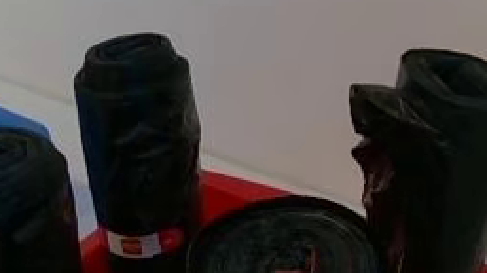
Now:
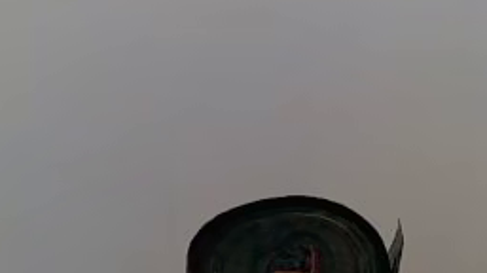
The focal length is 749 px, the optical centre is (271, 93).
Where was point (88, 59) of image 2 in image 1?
out of view
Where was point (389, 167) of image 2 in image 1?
out of view
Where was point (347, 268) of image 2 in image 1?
on the gripper
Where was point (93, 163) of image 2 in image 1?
out of view
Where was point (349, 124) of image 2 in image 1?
out of view
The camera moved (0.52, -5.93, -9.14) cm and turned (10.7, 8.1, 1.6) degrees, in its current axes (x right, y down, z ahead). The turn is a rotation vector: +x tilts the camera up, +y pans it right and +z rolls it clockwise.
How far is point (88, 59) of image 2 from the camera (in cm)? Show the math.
In image 1: out of view, so can't triangulate
Depth by eye ≈ 51.2 cm
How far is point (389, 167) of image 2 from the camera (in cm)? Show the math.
In image 1: out of view, so can't triangulate
Depth by eye ≈ 43.7 cm
